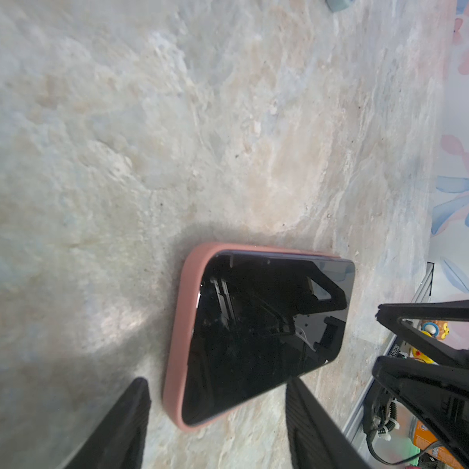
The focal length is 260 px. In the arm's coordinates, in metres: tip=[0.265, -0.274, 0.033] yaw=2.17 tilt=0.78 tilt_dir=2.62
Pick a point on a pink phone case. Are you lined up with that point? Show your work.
Pink phone case: pixel (201, 255)
Where the gripper would land if it went straight down: (193, 374)
Gap right in the picture: about 0.007 m
Gap up in the picture: about 0.044 m
Picture right, in the arm's axes = (cos(yaw), sin(yaw)) = (cos(2.17), sin(2.17)) = (-0.564, 0.826)
Picture up, in the arm's axes = (-sin(yaw), cos(yaw)) = (-0.826, -0.564)
Move = gap right * picture right + gap up * picture up = 0.007 * (-0.564, 0.826) + 0.044 * (-0.826, -0.564) = (-0.040, -0.019) m
Target = tip + move = (0.265, -0.274) + (-0.040, -0.019) = (0.225, -0.293) m
Distance to move = sqrt((-0.040)^2 + (-0.019)^2) = 0.044 m
Lined up (within 0.02 m)? 0.044 >= 0.02, so no
